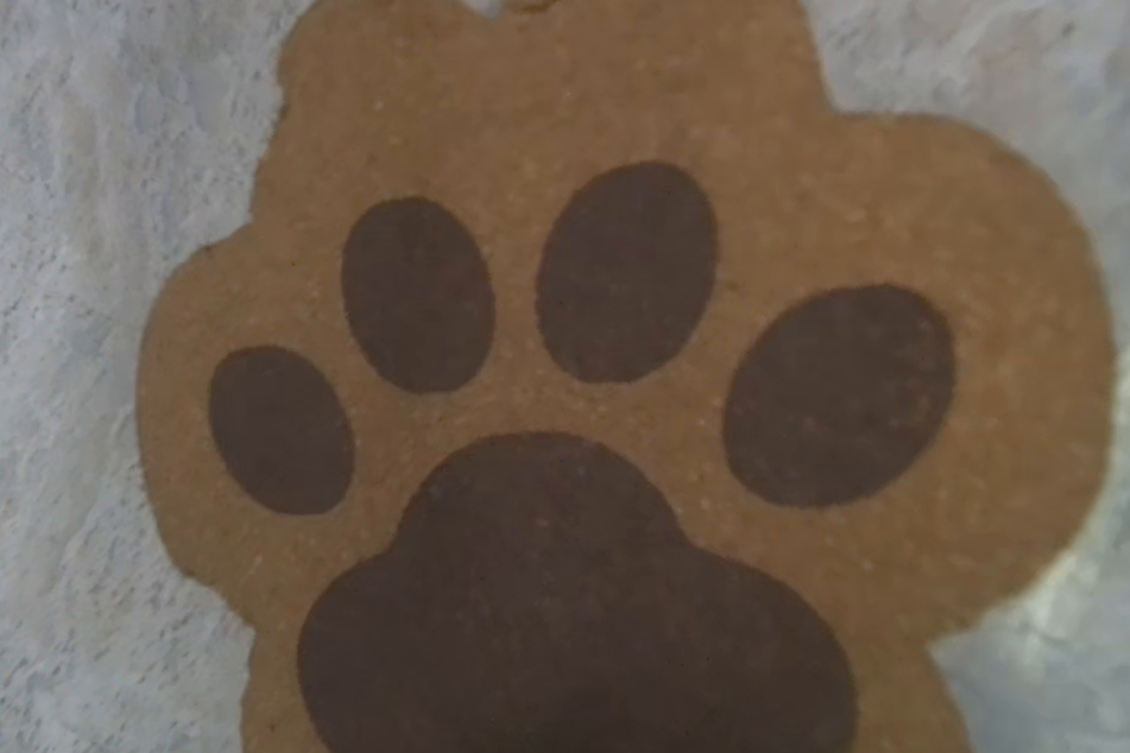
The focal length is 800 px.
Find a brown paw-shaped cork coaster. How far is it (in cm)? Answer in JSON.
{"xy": [626, 388], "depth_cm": 9.2}
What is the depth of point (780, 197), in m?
0.086
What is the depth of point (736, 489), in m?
0.088
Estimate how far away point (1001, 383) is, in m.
0.079
